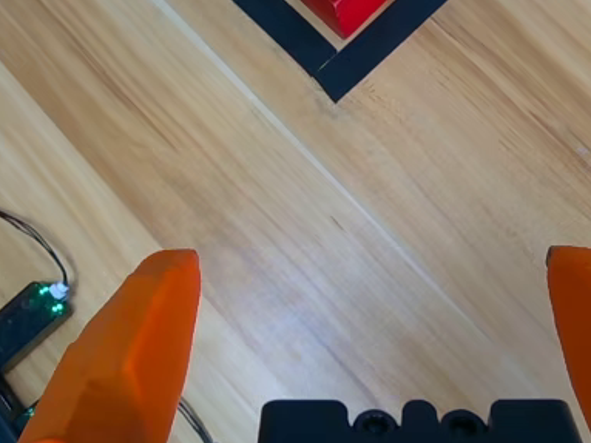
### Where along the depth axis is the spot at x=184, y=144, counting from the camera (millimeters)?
333 millimeters

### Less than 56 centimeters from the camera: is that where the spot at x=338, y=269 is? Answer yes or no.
yes

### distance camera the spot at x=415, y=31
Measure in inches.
12.5 inches

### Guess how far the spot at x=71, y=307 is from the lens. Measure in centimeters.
33.3 centimeters

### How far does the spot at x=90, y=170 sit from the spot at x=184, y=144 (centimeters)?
5.5 centimeters

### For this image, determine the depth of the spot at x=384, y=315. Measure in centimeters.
30.2 centimeters

